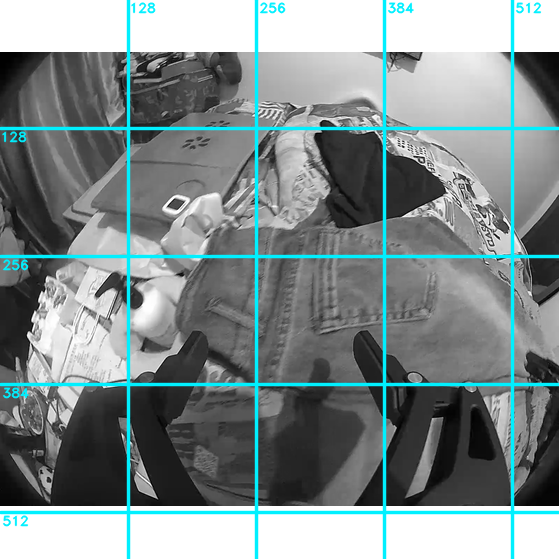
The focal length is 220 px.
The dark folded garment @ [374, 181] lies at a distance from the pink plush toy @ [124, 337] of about 56 centimeters.
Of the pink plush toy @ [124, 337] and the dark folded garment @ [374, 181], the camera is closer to the pink plush toy.
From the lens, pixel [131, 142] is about 104 centimeters away.
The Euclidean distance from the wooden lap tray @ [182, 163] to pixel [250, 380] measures 46 centimeters.
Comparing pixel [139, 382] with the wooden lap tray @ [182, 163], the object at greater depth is the wooden lap tray @ [182, 163].
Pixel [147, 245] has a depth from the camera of 39 centimeters.
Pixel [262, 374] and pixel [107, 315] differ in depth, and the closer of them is pixel [262, 374].
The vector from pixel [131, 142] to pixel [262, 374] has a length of 174 centimeters.
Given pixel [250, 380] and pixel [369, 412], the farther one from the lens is pixel [250, 380].
